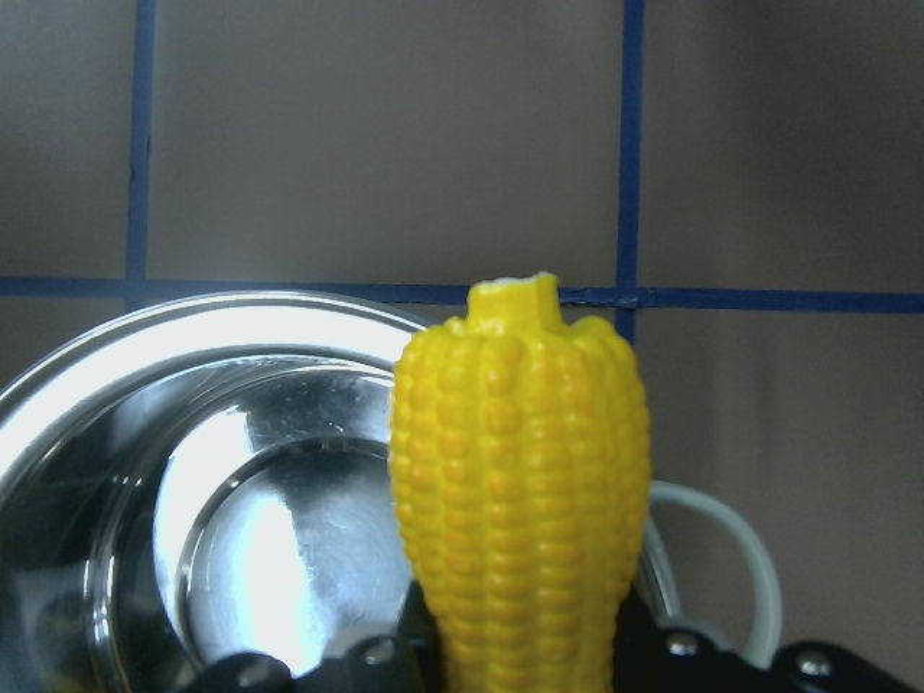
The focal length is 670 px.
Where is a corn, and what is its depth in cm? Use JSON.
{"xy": [521, 468], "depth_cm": 11.1}
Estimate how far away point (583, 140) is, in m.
0.331
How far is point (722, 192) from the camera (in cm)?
32.9
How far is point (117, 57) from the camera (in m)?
0.337
